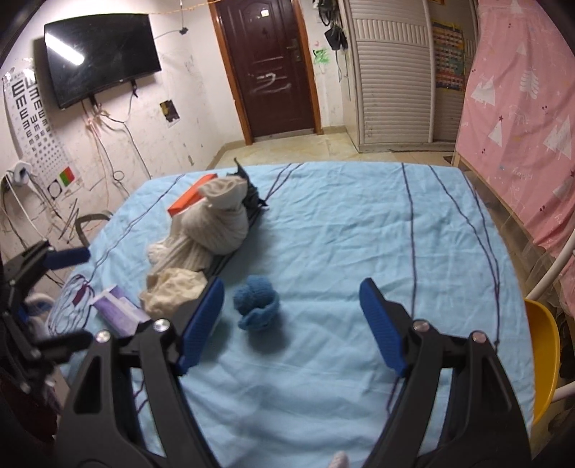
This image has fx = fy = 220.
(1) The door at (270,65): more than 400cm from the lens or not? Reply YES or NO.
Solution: NO.
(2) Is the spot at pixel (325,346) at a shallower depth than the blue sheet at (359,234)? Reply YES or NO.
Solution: YES.
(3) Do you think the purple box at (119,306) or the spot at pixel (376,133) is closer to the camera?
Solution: The purple box at (119,306) is closest.
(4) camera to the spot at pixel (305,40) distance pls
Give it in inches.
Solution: 65.5in.
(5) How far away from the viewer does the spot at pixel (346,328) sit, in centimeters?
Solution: That's 13.8cm.
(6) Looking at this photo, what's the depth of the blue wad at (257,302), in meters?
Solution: It's roughly 0.137m from the lens.
